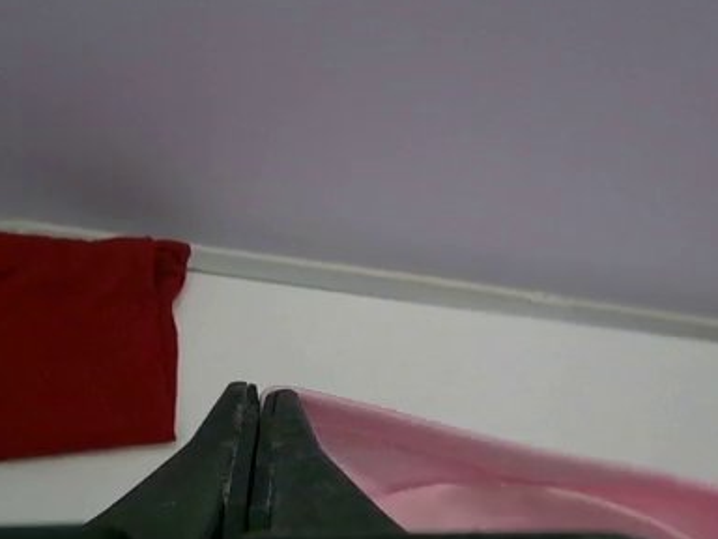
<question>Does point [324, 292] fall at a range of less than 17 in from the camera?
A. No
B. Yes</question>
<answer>A.</answer>
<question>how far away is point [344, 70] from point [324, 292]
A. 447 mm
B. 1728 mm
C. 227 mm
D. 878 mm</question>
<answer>C.</answer>
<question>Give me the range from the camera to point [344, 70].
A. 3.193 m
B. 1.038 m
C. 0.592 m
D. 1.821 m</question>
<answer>C.</answer>
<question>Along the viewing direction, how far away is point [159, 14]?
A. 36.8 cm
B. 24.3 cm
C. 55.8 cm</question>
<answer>C.</answer>
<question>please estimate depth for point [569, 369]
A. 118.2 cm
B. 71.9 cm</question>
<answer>B.</answer>
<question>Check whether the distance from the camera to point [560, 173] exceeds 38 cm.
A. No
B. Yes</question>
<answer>B.</answer>
